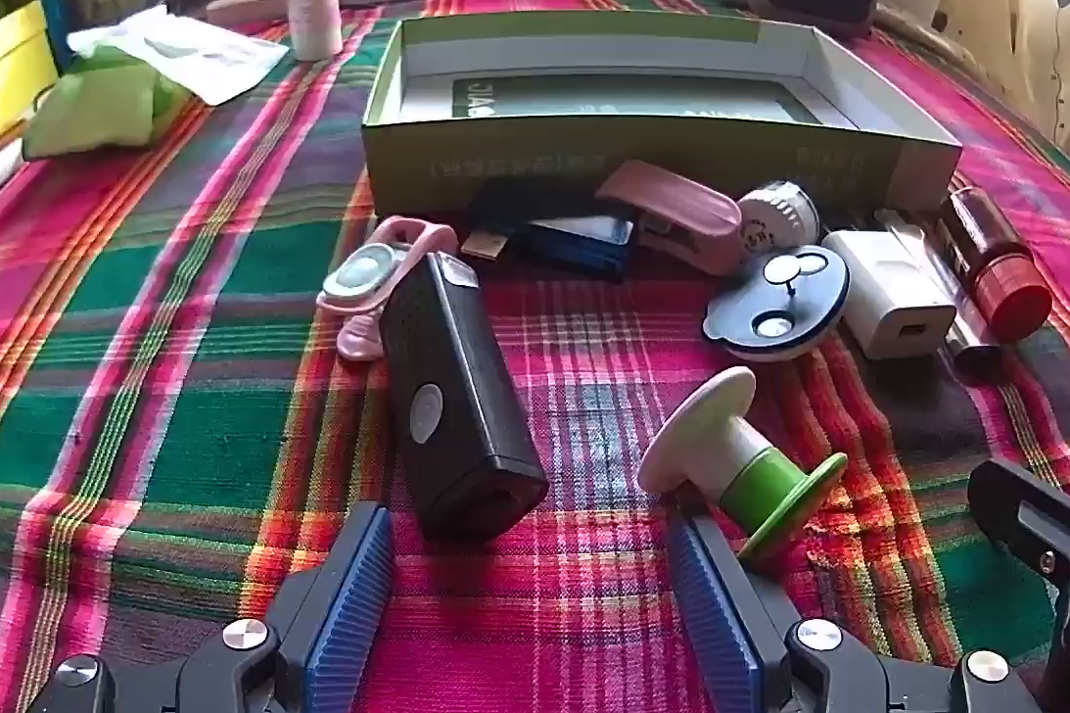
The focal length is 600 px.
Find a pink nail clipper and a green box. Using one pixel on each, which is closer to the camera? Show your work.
Pink nail clipper: at (360, 285), depth ≈ 14.8 cm
Green box: at (735, 104), depth ≈ 27.8 cm
Compare the depths: 14.8 < 27.8
Closer to the camera: pink nail clipper
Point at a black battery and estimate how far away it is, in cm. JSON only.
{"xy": [469, 453], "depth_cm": 11.1}
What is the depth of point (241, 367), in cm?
15.8
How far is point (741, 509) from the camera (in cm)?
10.9
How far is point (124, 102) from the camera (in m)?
0.245
